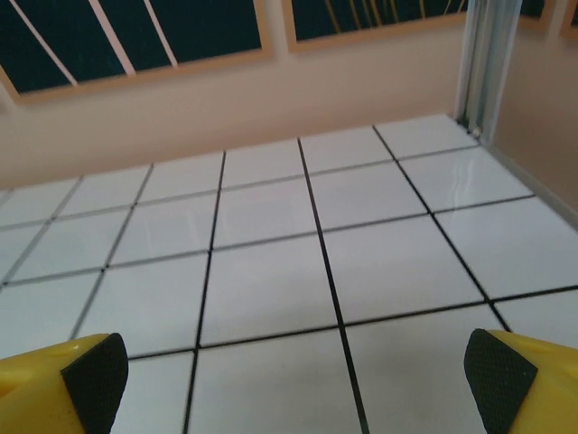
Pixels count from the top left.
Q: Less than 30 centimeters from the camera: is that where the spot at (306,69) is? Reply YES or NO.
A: NO
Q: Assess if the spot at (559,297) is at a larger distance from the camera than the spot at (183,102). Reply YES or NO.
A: NO
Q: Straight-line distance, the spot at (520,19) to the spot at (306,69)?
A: 24.5 centimeters
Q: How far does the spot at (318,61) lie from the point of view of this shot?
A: 44.4 centimeters
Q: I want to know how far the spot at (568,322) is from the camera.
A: 21.7 centimeters
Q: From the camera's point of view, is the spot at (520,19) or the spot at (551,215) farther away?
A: the spot at (520,19)
